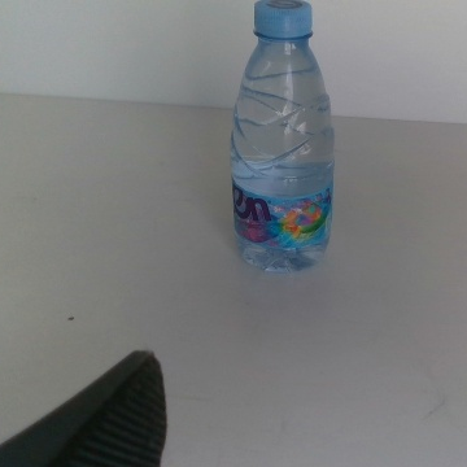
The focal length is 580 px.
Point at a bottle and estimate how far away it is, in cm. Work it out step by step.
Position in the image: (283, 134)
Edge pixels: (232, 136), (332, 136)
Span in the image = 332 − 232 = 100 px
True span ≈ 6.1 cm
Distance = focal length × true span ÷ span in the image = 580 × 6.1 ÷ 100 = 35.4 cm
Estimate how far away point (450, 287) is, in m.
0.386
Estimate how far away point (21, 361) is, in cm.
31.3
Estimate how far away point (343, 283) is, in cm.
38.4
